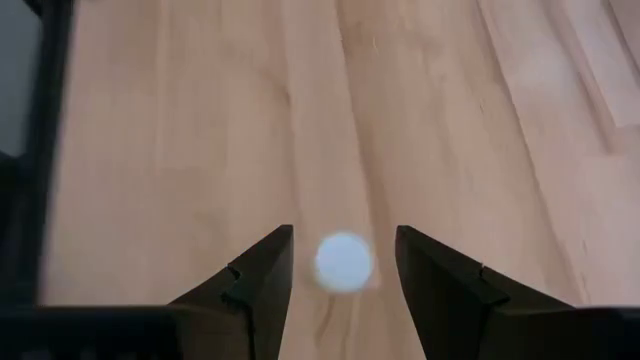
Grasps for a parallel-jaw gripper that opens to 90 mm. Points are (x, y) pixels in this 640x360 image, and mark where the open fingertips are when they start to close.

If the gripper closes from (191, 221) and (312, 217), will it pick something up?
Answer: No

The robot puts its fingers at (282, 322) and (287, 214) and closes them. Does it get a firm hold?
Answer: No

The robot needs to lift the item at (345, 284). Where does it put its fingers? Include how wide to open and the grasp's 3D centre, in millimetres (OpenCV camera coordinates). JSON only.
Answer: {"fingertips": [[317, 226], [348, 309]], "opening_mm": 47, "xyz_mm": [8, 47, 177]}

